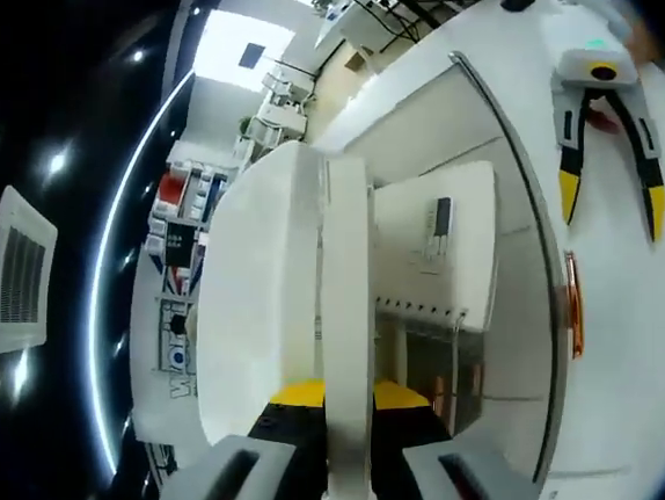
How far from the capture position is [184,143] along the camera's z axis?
4.421 metres

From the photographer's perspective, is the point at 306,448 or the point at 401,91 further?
the point at 401,91

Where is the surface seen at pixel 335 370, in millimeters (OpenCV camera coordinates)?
(0, 38, 71)

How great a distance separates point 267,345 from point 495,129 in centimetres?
35.3

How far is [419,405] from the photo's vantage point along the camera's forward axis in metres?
0.074

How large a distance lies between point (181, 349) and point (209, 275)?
5.273m

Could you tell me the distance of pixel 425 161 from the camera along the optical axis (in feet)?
1.158

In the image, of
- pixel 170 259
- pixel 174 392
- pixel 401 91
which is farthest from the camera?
pixel 174 392

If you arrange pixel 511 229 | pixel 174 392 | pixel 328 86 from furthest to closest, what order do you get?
pixel 174 392
pixel 328 86
pixel 511 229

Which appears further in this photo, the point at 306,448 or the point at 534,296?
the point at 534,296

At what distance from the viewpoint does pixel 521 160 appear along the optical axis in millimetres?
212

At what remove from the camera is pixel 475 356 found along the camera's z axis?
0.192 m

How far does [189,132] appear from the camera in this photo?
14.710 feet

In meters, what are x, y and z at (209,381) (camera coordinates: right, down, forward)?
(-0.116, 0.117, 0.181)

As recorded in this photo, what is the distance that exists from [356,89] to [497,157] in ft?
8.898

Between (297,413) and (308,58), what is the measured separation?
470.3 cm

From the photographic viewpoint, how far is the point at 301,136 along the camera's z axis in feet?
11.243

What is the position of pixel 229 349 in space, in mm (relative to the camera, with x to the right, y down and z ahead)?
(-75, 70, 154)

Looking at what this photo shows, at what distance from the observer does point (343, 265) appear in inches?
2.94

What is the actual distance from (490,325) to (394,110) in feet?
1.455

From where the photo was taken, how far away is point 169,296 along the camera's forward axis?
4063 millimetres

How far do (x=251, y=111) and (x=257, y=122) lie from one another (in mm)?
1575

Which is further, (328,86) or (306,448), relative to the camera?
(328,86)
